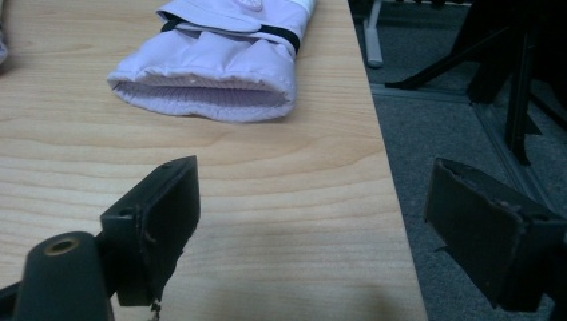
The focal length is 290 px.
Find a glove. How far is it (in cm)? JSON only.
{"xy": [211, 70], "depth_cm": 15.9}
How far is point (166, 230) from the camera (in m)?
0.074
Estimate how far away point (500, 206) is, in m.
0.065
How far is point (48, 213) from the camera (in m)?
0.134
